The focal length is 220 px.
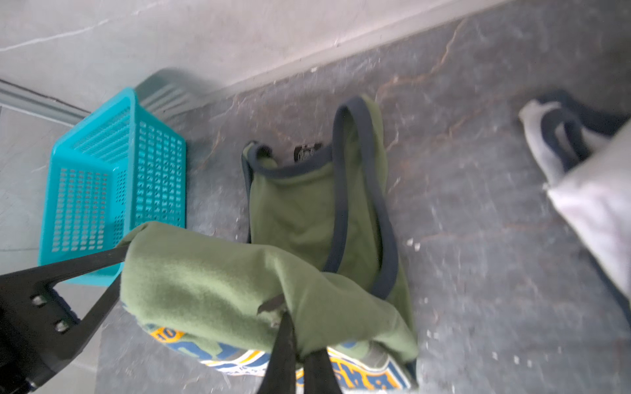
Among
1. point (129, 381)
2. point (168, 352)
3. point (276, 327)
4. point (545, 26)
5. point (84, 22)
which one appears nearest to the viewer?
point (276, 327)

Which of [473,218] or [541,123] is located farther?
[473,218]

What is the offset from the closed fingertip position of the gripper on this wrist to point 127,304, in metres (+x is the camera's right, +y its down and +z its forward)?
(-0.092, 0.003, 0.023)

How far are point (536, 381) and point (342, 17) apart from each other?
361mm

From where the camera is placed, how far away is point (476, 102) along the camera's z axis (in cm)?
20.5

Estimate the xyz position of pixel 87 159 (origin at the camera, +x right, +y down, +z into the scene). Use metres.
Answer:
(-0.466, -0.075, 0.478)

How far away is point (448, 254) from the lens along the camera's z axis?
0.202 metres

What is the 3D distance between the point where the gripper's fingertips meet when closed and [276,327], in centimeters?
1.5

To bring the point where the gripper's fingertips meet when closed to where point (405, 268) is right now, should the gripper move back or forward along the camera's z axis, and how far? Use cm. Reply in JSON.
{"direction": "forward", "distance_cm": 12.3}

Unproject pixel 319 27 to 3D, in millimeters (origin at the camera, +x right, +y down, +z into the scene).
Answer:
(19, -192, 268)

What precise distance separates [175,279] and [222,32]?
11.73 inches

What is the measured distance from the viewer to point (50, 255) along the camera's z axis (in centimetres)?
42.3

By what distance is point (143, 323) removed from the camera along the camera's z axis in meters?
0.118

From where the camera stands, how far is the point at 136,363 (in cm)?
40.3

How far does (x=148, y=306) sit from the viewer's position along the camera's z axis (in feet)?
0.375

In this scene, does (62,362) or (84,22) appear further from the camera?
(84,22)

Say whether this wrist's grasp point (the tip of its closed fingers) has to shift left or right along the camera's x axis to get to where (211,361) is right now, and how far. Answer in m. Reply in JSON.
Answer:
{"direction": "left", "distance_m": 0.051}

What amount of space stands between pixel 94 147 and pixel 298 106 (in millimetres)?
442

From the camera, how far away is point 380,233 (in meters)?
0.220

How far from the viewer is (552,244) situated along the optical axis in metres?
0.172

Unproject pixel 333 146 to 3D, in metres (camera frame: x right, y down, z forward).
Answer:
(0.034, -0.053, 0.249)

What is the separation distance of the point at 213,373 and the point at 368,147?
35.3 centimetres

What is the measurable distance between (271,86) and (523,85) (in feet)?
0.911

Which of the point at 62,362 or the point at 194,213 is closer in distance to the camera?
the point at 62,362

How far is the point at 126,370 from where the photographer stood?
0.416 metres

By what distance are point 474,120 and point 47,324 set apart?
14.27 inches

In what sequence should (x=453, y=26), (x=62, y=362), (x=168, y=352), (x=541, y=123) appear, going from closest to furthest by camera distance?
(x=62, y=362) < (x=541, y=123) < (x=453, y=26) < (x=168, y=352)
